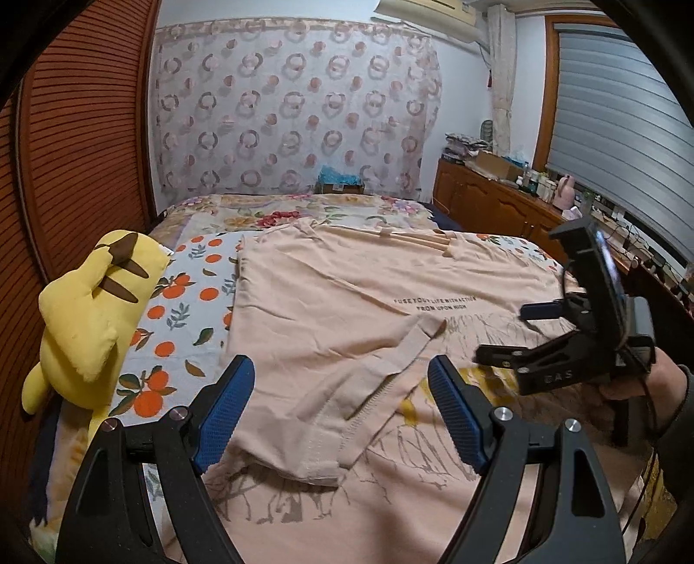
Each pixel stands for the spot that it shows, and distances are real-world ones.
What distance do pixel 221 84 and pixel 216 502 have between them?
7.082ft

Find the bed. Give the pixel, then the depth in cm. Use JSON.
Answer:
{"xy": [191, 304], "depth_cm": 23.5}

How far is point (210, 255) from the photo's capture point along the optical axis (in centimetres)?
30.6

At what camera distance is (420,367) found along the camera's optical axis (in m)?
0.200

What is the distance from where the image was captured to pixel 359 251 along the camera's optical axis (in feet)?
1.095

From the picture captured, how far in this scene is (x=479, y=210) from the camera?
1.654 metres

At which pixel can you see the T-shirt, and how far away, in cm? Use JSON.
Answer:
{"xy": [328, 298], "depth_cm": 25.4}

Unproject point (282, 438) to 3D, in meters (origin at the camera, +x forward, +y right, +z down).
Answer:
(0.133, -0.033, 0.083)

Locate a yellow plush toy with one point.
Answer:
[93,316]

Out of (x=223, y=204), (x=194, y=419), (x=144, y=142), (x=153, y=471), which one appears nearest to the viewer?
(x=194, y=419)

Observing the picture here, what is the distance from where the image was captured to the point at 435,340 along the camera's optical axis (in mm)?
226

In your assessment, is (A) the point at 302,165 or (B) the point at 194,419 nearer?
(B) the point at 194,419

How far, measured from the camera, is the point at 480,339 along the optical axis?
22.9 centimetres

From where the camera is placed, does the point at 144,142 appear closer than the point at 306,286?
No

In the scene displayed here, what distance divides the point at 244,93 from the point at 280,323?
1984 millimetres

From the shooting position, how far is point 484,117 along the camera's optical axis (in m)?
1.795

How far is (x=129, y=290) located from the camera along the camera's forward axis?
38.7 cm

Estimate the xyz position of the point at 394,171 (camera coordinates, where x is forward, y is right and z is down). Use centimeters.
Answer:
(200.3, 44.2, -98.1)

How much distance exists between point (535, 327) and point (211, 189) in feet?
7.032

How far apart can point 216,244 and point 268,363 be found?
21.9 centimetres
